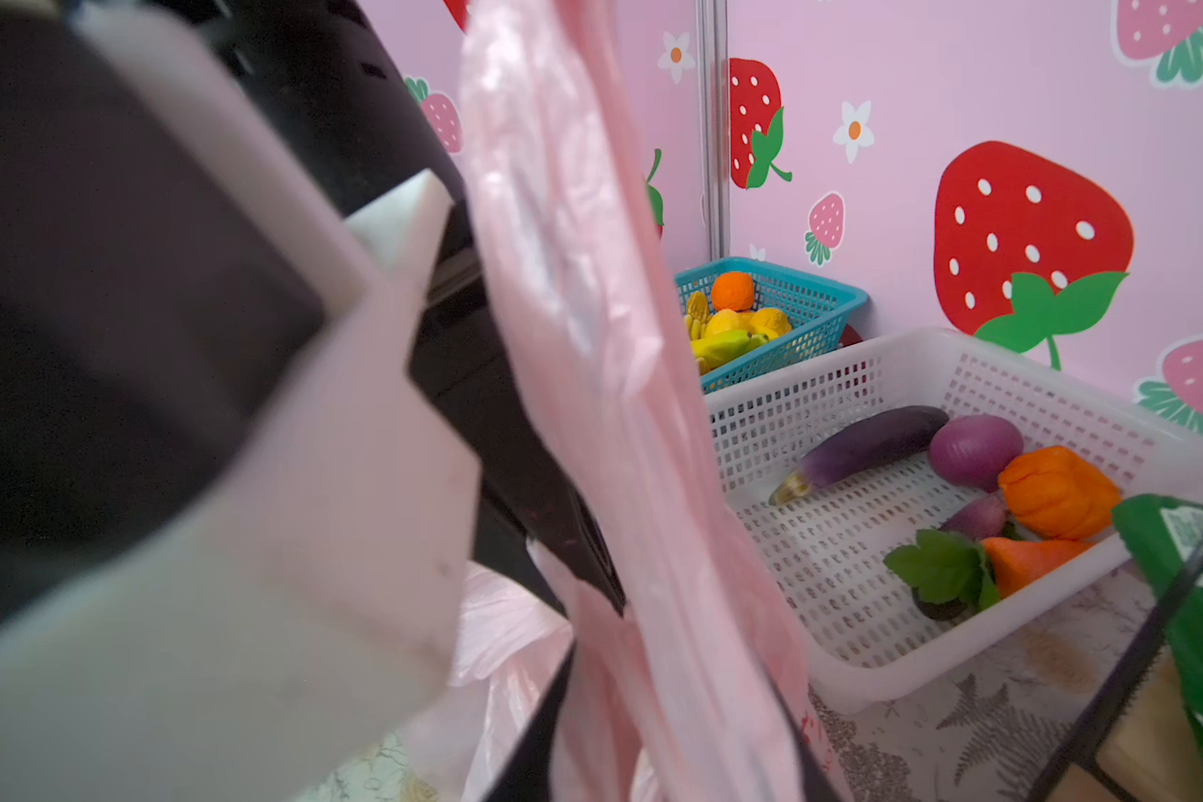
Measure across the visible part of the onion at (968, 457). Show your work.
Real span ~ 6.8 cm
Edge pixels: (951, 482), (998, 417)
Span in the image = sqrt((998 - 951)**2 + (482 - 417)**2) = 80 px
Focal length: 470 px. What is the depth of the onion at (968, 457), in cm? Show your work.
Depth = focal length * real span / span in the image = 470 * 6.8 / 80 = 40.0 cm
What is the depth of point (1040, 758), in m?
0.283
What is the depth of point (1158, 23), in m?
0.317
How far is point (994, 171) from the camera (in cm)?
43.5
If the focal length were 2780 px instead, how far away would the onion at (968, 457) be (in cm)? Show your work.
Depth = focal length * real span / span in the image = 2780 * 6.8 / 80 = 236.3 cm
